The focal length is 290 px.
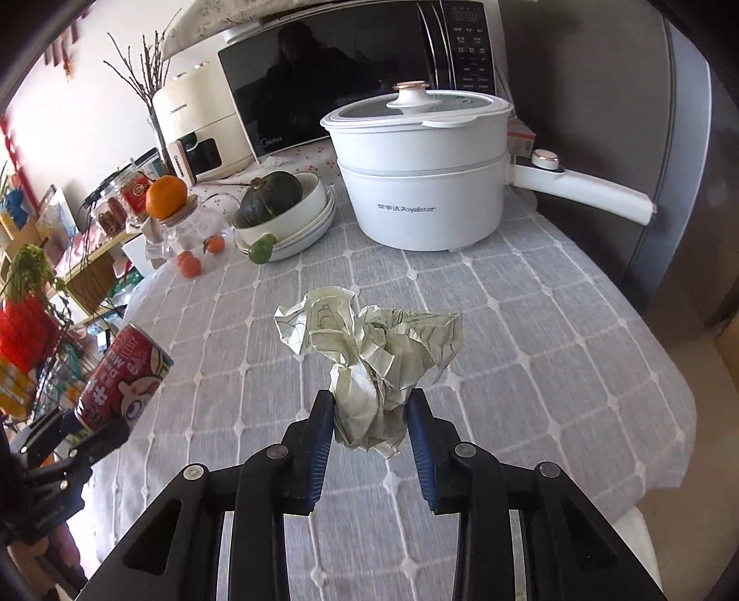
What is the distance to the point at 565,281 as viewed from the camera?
0.274 metres

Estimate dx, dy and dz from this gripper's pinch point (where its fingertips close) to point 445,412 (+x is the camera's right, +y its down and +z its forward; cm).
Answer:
(6.0, 3.6, 9.5)

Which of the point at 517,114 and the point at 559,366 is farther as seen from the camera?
the point at 517,114

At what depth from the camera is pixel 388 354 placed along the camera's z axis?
9.6cm

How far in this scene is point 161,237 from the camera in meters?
0.535

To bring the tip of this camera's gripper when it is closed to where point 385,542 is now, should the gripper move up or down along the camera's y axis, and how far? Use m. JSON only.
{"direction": "down", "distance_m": 0.124}

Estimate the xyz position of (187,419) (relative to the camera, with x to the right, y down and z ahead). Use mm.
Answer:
(-208, 106, 261)

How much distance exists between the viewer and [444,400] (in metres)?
0.231

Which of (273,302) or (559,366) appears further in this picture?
(273,302)

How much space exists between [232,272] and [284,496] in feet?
1.400

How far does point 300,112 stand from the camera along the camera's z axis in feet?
1.209

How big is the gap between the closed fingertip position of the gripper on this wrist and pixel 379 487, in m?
0.112

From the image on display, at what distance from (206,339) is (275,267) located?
0.143 m

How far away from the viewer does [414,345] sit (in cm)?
10.4

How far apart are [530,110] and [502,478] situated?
0.769 m

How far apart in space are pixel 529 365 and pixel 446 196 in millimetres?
186

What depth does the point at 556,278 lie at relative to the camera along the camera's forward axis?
11.00 inches

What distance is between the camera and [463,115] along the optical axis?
7.57 inches

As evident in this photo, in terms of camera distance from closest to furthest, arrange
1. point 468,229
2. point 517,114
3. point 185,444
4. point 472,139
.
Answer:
point 472,139, point 185,444, point 468,229, point 517,114

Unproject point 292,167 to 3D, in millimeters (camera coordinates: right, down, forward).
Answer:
(-153, -305, 475)

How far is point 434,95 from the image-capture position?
0.286 meters

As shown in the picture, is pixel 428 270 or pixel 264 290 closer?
pixel 428 270

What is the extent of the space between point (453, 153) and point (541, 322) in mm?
187

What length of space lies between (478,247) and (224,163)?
0.547 meters

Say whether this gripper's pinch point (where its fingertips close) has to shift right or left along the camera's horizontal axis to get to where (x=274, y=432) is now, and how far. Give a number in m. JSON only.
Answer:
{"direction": "left", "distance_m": 0.091}

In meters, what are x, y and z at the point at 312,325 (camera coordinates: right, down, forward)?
(-0.021, 0.000, 0.103)

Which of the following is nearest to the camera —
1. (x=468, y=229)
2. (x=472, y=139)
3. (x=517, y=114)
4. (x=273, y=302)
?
(x=472, y=139)
